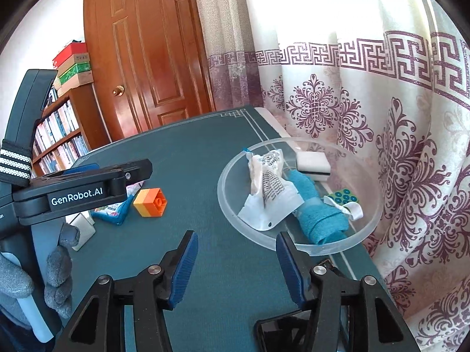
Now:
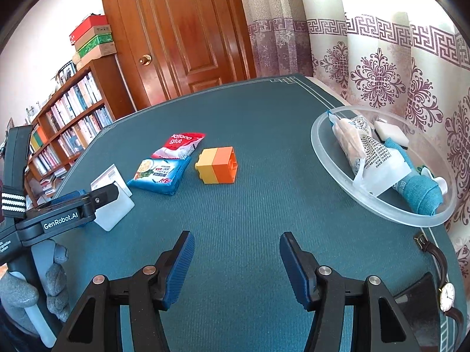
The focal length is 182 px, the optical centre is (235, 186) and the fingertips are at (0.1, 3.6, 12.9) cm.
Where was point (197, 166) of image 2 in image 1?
[134, 203]
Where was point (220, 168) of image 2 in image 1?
[149, 205]
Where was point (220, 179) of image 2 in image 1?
[152, 214]
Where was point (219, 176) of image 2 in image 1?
[150, 211]
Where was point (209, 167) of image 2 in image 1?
[142, 205]
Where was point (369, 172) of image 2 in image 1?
[267, 204]
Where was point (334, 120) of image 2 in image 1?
[249, 157]
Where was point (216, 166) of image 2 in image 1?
[146, 204]
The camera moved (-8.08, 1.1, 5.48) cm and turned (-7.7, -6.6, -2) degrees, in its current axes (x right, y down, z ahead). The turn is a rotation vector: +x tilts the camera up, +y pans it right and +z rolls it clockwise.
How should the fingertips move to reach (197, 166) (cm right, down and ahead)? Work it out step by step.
In image 1: (134, 203)
Lens distortion: too large to triangulate
Depth ≈ 20.4 cm
Right of the camera ≈ -4.4 cm
Down from the camera ≈ -2.3 cm
Offset = (right, down, depth) - fingertips = (-4.4, -2.3, 20.4) - (0.1, 3.6, 12.9) = (-4.5, -5.9, 7.5) cm
Is that point where the fingertips would close? no
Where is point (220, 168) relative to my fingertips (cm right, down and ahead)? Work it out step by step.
In image 1: (149, 205)
Lens distortion: too large to triangulate
Depth ≈ 20.1 cm
Right of the camera = (x - centre x) × depth / focal length = (220 - 235) × 20.1 / 182 = -1.7 cm
Down from the camera = (y - centre y) × depth / focal length = (168 - 186) × 20.1 / 182 = -2.0 cm
Offset = (right, down, depth) - fingertips = (-1.7, -2.0, 20.1) - (0.1, 3.6, 12.9) = (-1.8, -5.6, 7.2) cm
Is that point where the fingertips would close? no
